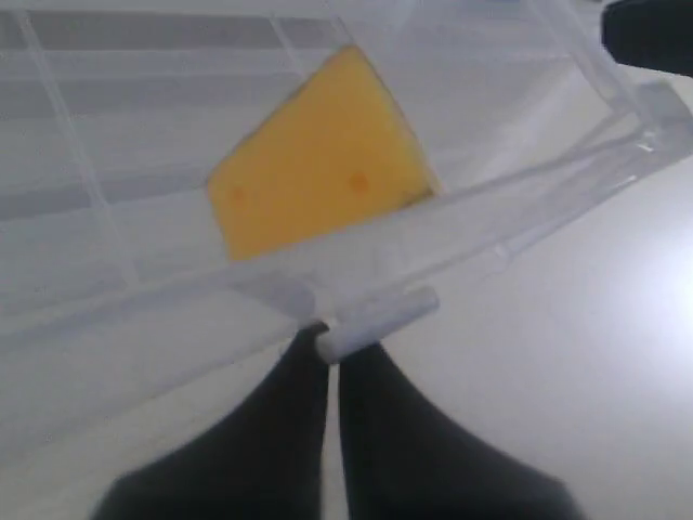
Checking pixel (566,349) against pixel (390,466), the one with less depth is pixel (390,466).
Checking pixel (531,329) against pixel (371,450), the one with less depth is pixel (371,450).
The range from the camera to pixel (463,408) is 0.302 metres.
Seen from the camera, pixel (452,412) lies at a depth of 0.300 metres.
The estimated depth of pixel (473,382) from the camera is 0.315 metres.
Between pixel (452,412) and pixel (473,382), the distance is 0.025 metres.
